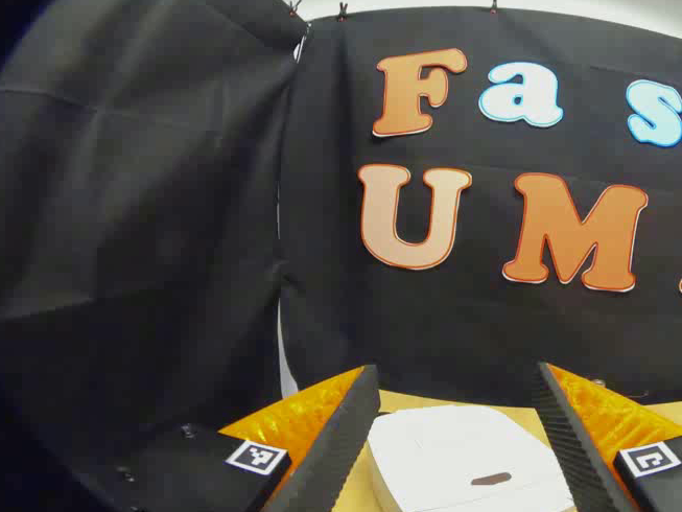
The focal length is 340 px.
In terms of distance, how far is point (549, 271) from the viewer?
70.1cm

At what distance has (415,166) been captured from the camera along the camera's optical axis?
2.795 feet

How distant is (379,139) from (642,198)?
0.753m

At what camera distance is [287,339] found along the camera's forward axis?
111.2 cm

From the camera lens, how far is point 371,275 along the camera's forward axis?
0.956 m

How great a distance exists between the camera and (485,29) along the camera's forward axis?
2.367 ft

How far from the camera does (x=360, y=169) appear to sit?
93.7 cm

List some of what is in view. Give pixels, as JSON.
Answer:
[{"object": "small brown button", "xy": [490, 480]}]

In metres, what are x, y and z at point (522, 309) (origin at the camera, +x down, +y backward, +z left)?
(0.164, -0.744, -0.450)

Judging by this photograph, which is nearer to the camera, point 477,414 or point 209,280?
point 477,414

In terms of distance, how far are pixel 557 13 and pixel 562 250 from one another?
864 mm

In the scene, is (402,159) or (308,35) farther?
(308,35)

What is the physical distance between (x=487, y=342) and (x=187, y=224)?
83.9cm

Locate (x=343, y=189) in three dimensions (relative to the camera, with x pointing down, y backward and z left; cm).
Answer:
(-22.3, -98.9, -0.1)

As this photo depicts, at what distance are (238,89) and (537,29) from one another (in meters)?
0.902

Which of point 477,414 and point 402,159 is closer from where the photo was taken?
point 477,414

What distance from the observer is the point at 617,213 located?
0.599m

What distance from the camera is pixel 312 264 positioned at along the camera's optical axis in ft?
3.449
